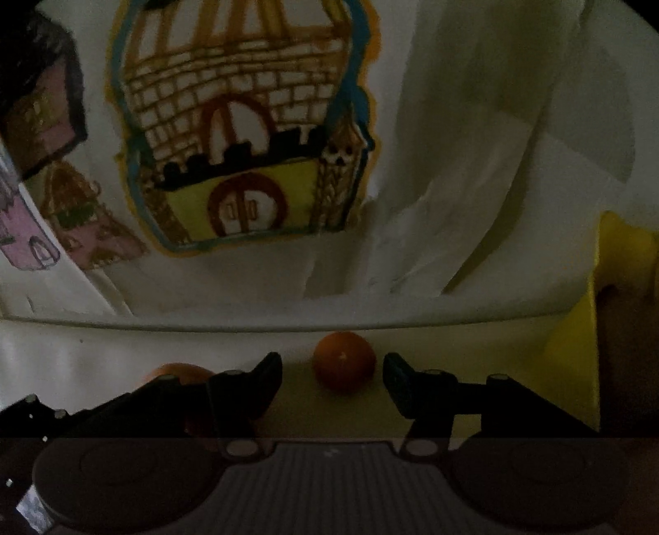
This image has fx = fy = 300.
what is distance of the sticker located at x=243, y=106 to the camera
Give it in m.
~0.071 m
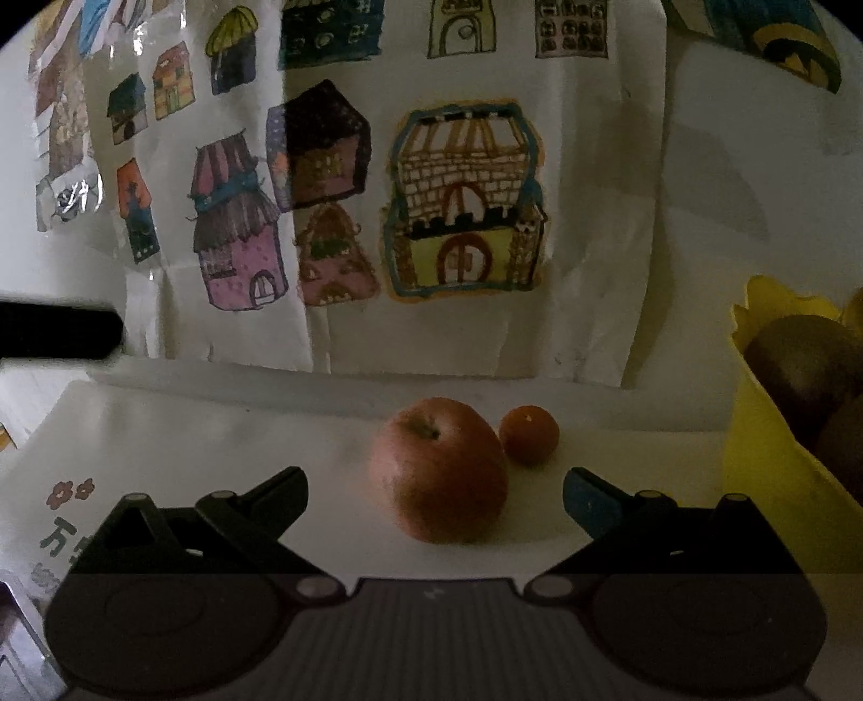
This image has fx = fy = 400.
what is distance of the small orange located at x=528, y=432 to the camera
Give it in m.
~0.208 m
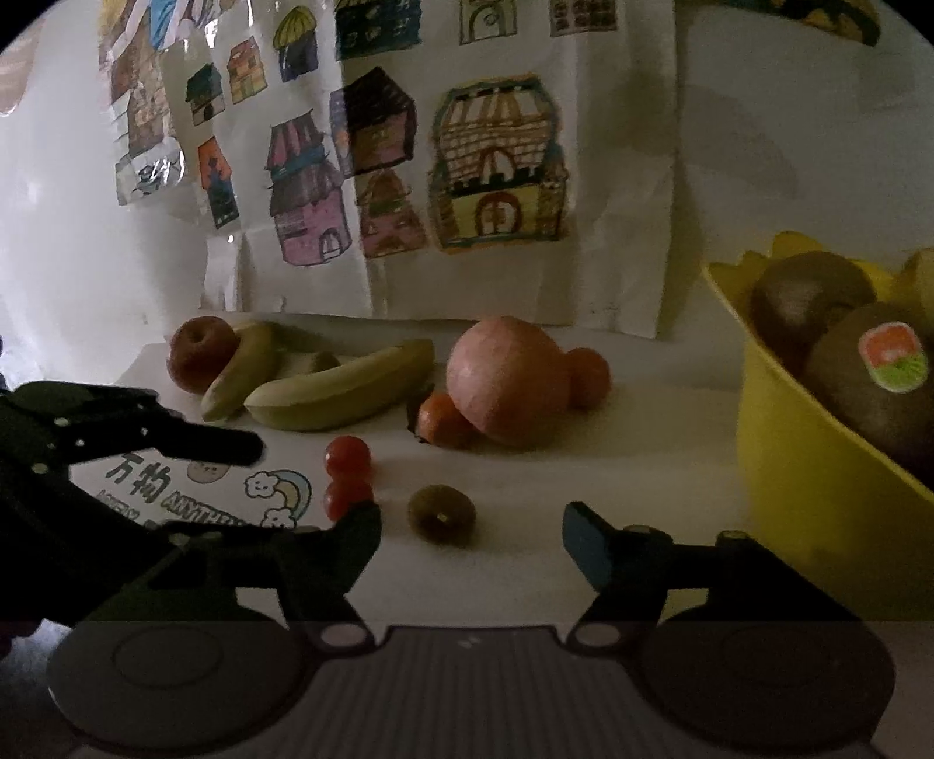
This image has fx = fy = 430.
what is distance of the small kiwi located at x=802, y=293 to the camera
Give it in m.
~0.118 m
